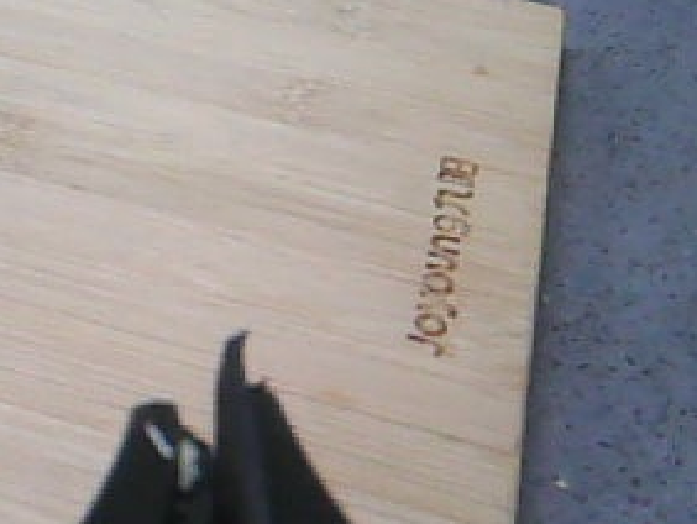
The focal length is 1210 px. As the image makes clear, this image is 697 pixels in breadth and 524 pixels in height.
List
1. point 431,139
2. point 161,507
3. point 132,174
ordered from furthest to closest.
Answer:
point 431,139 > point 132,174 > point 161,507

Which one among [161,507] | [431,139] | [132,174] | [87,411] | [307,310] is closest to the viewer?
[161,507]

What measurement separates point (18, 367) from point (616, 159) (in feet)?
0.642

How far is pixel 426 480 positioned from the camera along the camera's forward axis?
0.875 feet

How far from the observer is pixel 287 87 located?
34.9 cm

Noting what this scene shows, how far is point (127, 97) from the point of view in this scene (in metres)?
0.334

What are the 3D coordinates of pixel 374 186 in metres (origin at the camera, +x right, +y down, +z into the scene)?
(0.007, -0.020, 0.326)

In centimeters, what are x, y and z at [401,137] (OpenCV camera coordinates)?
(1.5, -3.5, 34.1)

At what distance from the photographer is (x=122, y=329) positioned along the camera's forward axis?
0.279m

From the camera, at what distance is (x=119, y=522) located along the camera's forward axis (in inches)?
3.53

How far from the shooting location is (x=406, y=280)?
305mm

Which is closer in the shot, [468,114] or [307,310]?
[307,310]

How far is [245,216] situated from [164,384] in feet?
0.188

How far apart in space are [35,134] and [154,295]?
0.211 feet

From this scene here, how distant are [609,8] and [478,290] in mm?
171

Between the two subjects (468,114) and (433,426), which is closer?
(433,426)

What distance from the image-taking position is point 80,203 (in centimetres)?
30.4

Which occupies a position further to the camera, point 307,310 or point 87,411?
point 307,310

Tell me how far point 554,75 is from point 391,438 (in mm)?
147

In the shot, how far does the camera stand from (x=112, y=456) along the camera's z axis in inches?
10.11

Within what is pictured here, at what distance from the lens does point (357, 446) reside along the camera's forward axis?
0.269 meters

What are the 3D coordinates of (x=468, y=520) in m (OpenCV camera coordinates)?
(0.024, 0.053, 0.262)
